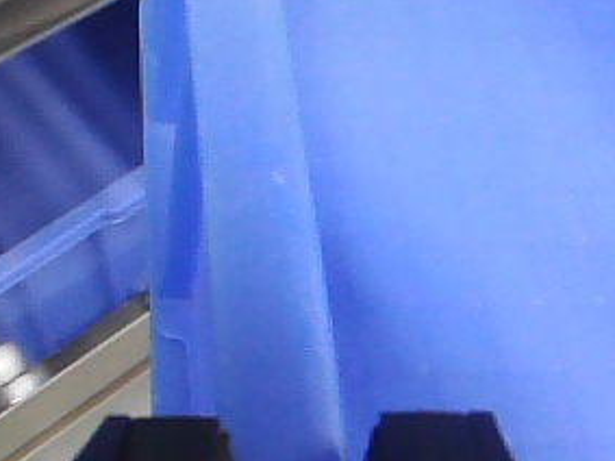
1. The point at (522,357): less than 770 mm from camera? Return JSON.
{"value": true}
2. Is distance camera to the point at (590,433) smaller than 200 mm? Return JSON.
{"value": false}
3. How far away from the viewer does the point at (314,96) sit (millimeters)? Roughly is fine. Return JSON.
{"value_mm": 367}
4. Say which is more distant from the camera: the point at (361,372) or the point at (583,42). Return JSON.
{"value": "point at (583,42)"}
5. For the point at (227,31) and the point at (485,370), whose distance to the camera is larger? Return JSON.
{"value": "point at (485,370)"}
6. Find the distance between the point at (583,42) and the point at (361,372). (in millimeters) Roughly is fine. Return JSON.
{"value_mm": 142}
